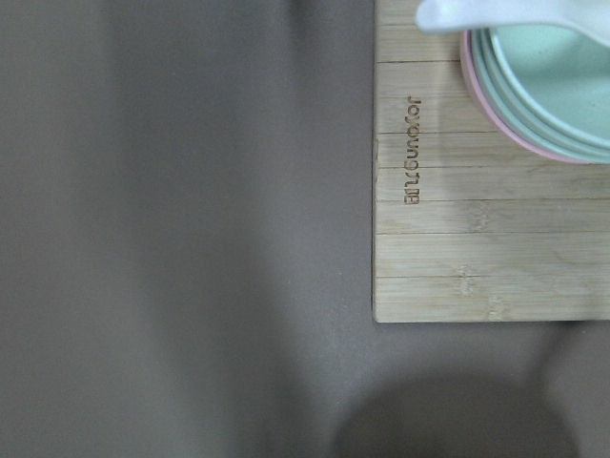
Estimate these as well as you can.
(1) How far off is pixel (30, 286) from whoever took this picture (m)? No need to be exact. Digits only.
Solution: 0.33
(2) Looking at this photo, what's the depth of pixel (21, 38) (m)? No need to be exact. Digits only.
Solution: 0.30
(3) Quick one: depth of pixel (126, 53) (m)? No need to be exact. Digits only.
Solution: 0.30
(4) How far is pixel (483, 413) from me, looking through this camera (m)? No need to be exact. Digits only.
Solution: 0.34
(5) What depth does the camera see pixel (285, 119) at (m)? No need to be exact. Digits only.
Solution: 0.31
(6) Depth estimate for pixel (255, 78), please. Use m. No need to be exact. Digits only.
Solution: 0.30
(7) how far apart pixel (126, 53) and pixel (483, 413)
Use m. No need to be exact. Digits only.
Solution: 0.37
